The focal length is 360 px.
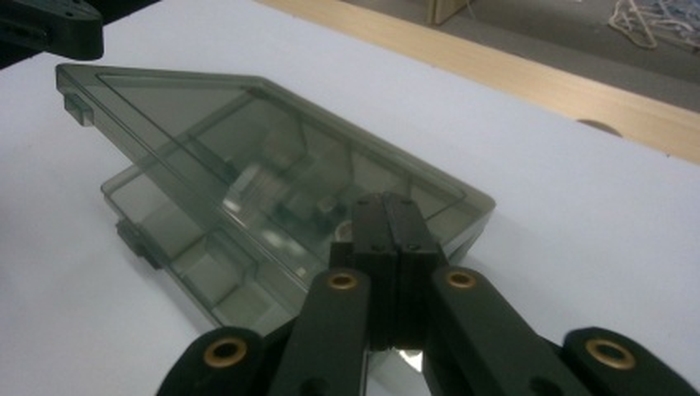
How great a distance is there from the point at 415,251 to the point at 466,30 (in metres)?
1.857

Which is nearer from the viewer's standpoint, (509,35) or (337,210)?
(337,210)

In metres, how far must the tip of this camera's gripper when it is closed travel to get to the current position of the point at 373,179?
0.120

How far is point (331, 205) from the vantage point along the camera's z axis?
0.228 meters

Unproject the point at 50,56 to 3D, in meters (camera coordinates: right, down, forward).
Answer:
(-0.340, -0.161, 0.404)

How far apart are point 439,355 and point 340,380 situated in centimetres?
3.1

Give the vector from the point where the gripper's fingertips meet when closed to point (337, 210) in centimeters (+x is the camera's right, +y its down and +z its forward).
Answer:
(-1.6, 0.1, 11.3)

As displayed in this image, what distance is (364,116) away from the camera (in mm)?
310

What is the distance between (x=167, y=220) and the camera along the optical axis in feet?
0.704

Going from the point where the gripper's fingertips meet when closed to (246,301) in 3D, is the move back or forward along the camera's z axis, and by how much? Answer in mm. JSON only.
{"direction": "forward", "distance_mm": 94}

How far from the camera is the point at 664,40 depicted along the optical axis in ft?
4.973

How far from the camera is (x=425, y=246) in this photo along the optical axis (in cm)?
8.0

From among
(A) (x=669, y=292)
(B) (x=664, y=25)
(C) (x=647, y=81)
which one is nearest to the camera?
(A) (x=669, y=292)

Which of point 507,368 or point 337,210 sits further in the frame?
point 337,210

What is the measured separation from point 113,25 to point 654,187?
22.99 inches

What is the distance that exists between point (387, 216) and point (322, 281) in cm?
3.3

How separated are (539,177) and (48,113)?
1.430ft

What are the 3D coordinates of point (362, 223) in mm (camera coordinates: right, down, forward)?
(3, 7, 92)

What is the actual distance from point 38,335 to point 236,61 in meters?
0.288

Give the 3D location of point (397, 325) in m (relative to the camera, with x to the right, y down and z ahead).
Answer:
(0.011, 0.029, 0.081)

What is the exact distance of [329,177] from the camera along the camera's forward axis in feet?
0.787

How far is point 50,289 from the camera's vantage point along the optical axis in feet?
0.736

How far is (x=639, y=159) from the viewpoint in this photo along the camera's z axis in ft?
0.856

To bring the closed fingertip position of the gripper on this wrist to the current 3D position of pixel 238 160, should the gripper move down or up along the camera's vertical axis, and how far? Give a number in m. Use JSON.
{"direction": "up", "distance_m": 0.031}

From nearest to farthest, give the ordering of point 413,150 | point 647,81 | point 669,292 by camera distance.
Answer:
point 669,292, point 413,150, point 647,81

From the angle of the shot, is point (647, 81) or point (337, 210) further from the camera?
point (647, 81)

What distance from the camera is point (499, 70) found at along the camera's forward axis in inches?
14.75
